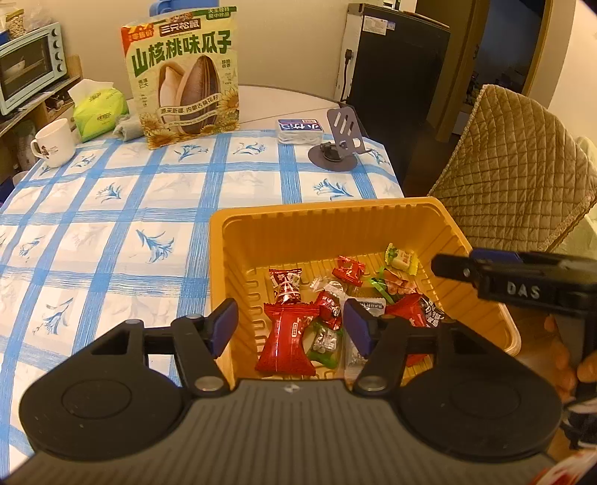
Tell me if the tall printed sunflower-seed bag at 183,74 is nearer to the camera than 600 mm.
A) Yes B) No
=> A
Tell me if the large red packet at 286,341 is nearer to the camera than 400 mm.
A) Yes B) No
=> A
Tell me if the blue-and-white checked tablecloth at 112,231 is nearer to the camera than 700 mm.
A) No B) Yes
=> B
